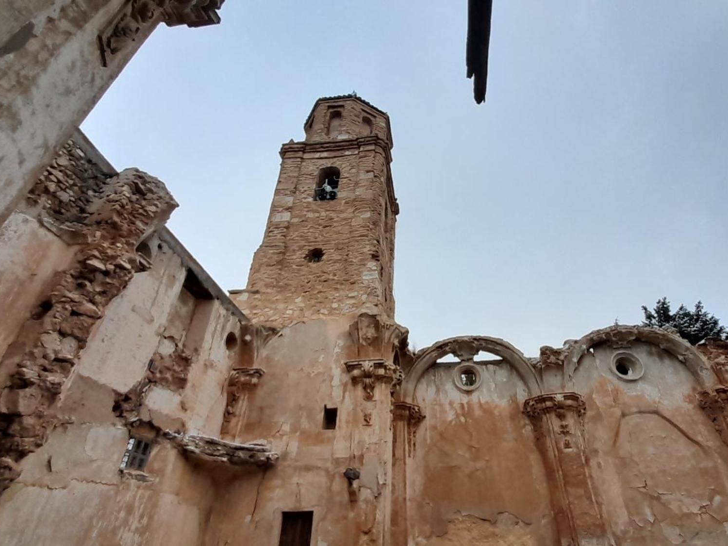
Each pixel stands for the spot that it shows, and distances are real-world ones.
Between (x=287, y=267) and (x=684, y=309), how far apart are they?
62.1ft

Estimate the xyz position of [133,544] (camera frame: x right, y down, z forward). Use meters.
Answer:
(-3.19, 3.81, 6.73)

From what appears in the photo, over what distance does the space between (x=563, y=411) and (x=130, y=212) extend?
9.14 meters

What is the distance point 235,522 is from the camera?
27.7ft

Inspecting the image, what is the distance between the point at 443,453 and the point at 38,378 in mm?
7858

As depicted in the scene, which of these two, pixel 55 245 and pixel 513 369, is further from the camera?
pixel 513 369

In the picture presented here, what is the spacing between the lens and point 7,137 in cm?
251

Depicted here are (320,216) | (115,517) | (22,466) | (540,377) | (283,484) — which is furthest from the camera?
(320,216)

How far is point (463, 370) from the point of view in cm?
1135

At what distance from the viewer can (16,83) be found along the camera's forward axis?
2.54 metres

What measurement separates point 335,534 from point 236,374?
382 cm

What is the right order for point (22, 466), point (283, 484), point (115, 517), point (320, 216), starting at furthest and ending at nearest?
point (320, 216) > point (283, 484) > point (115, 517) > point (22, 466)

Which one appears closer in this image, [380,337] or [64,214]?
[64,214]

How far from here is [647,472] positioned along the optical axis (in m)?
9.20

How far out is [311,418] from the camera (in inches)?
367

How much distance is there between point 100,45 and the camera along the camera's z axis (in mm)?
3136

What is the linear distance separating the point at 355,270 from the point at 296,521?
5.71m

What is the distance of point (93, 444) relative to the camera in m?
6.42

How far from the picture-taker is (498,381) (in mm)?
11014

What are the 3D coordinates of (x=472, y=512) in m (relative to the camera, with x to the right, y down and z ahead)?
(2.32, 5.06, 9.40)

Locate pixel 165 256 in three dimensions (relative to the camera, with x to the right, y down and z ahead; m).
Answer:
(-3.39, -0.29, 8.26)

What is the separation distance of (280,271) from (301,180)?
3.88 meters
